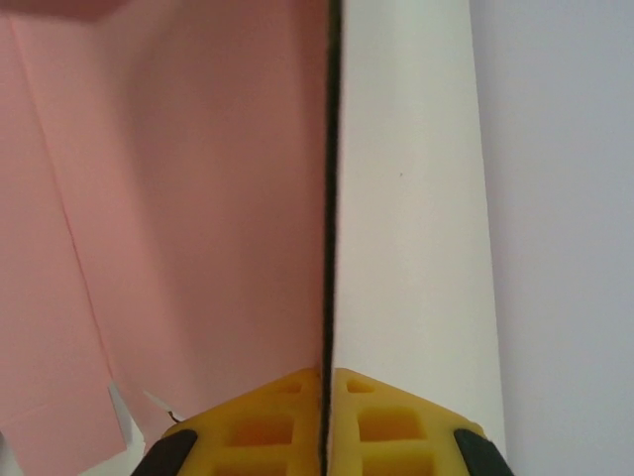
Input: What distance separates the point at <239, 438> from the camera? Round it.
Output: Close to 7 cm.
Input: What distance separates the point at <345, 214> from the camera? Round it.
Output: Close to 29 cm.
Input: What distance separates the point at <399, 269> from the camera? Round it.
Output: Close to 34 cm.
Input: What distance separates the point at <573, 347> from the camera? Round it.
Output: Close to 47 cm.
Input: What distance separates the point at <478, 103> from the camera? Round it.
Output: Close to 47 cm.
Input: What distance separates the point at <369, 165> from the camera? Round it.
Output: Close to 31 cm.
